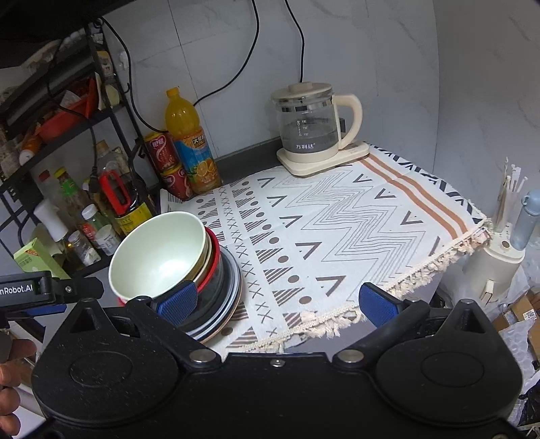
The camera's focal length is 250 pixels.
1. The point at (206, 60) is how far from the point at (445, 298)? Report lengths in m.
1.019
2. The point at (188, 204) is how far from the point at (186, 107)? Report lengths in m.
0.239
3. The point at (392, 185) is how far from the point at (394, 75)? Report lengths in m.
0.533
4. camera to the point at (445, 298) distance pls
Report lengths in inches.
27.2
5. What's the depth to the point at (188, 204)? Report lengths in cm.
60.6
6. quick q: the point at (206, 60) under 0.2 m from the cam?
no
